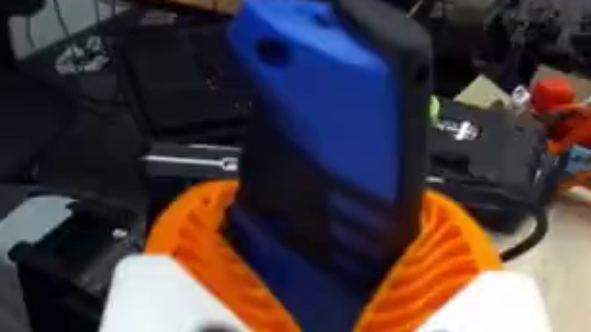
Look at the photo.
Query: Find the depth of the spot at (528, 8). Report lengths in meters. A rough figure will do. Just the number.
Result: 3.1
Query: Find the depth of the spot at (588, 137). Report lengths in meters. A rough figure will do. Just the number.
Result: 1.1
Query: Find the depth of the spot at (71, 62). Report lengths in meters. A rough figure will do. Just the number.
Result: 2.9
